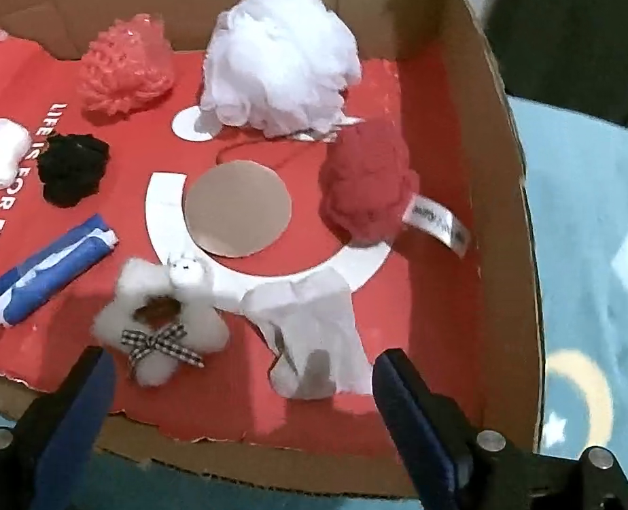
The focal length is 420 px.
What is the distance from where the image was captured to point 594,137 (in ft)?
0.85

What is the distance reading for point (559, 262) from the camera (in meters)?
0.21

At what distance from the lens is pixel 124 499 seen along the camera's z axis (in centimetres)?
14.9

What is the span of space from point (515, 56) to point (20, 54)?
1054 mm

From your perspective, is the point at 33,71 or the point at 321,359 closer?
the point at 321,359

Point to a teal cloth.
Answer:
(605, 300)

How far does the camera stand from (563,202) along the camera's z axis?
22.9 centimetres

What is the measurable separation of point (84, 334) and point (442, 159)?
0.20 m

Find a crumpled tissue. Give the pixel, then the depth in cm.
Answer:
[313,331], 16.8 cm

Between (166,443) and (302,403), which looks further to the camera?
(302,403)

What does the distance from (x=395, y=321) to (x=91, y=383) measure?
0.14 metres

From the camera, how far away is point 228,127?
0.792ft

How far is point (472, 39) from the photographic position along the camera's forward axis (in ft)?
0.59

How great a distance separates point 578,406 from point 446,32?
0.730ft

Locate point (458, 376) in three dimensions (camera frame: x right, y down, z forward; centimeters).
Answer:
(6.2, 5.0, 16.5)

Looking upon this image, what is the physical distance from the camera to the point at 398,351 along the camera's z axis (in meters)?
0.11

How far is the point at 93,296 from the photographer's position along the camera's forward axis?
187 millimetres

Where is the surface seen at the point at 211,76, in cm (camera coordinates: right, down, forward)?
(-5.3, -9.6, 20.6)

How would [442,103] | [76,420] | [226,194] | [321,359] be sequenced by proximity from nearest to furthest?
1. [76,420]
2. [321,359]
3. [226,194]
4. [442,103]
